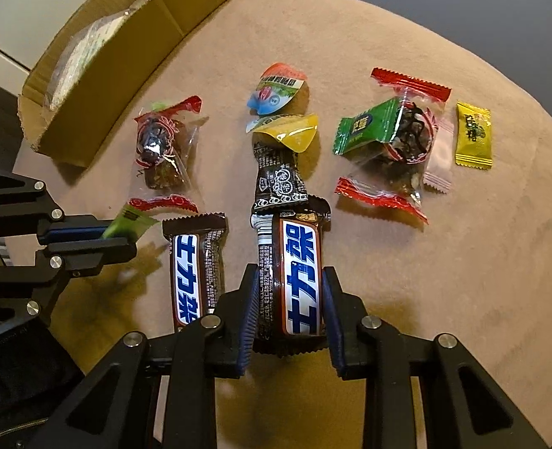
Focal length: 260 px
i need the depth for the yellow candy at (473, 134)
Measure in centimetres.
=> The yellow candy at (473, 134) sits about 11.5 centimetres away.
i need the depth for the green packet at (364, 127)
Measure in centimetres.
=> The green packet at (364, 127) sits about 11.6 centimetres away.
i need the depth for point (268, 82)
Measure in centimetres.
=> Point (268, 82) sits about 13.3 centimetres away.
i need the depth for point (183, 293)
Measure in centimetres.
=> Point (183, 293) sits about 12.1 centimetres away.
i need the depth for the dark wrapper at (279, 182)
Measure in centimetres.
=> The dark wrapper at (279, 182) sits about 12.1 centimetres away.
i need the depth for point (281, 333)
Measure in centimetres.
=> Point (281, 333) sits about 9.9 centimetres away.
